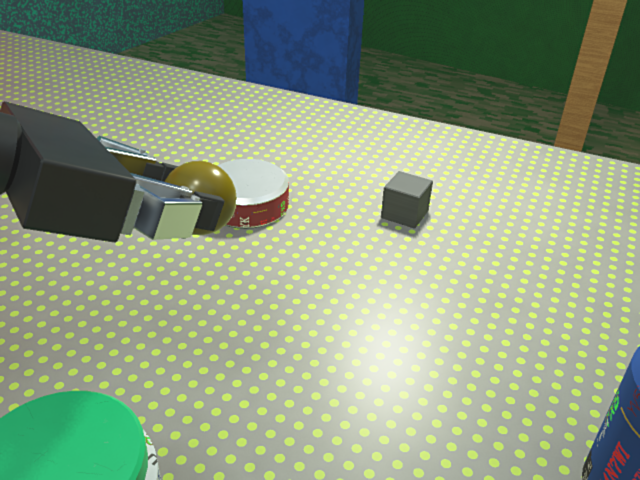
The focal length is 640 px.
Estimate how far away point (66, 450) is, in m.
0.29
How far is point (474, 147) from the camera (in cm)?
77.3
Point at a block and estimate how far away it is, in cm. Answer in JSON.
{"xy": [406, 199], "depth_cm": 61.5}
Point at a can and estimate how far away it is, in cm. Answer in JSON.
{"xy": [257, 192], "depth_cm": 61.0}
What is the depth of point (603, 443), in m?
0.37
